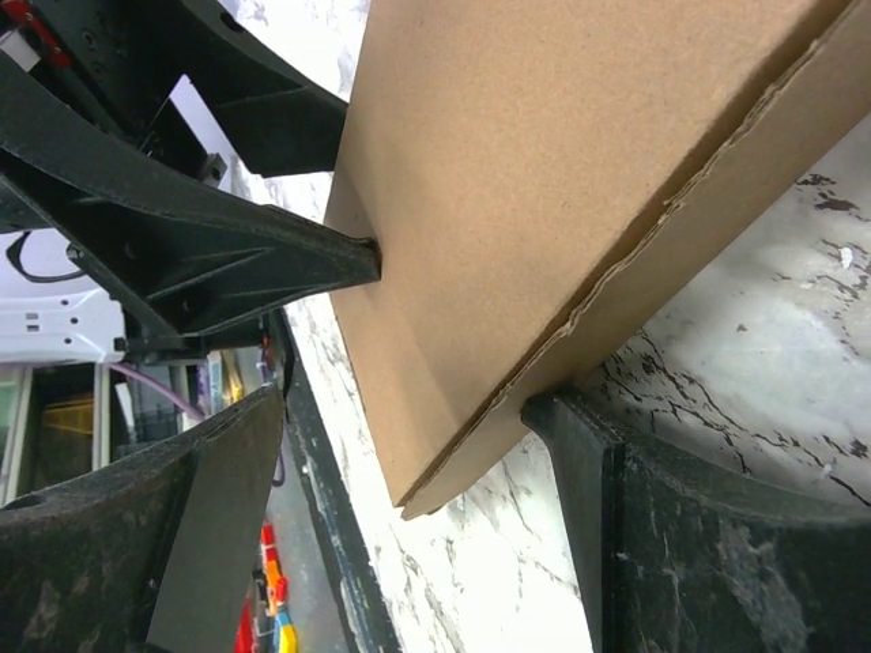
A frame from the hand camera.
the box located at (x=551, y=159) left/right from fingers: right by 0.03 m
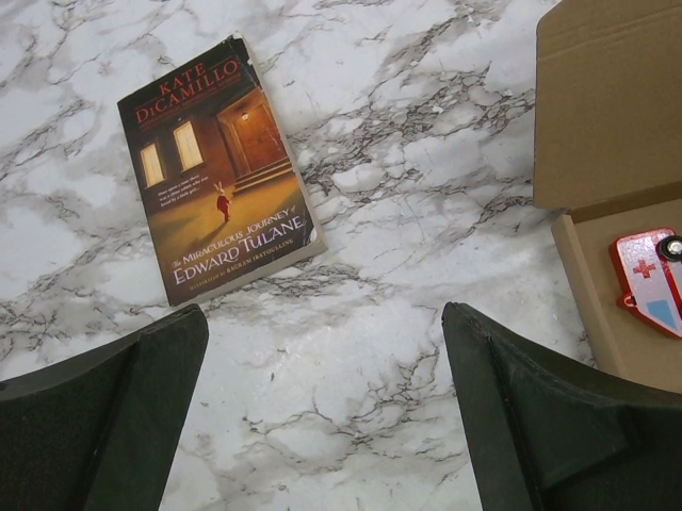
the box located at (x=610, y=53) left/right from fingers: right by 0.14 m
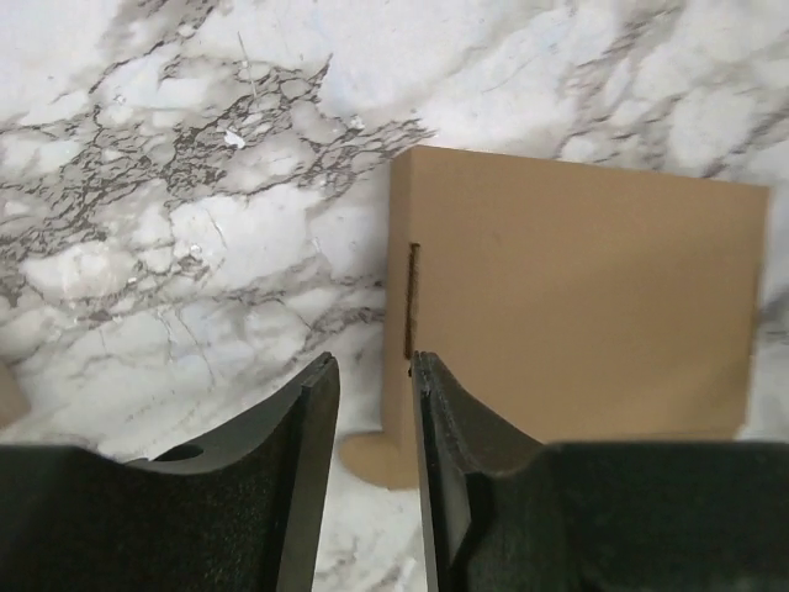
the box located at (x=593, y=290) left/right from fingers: right by 0.10 m
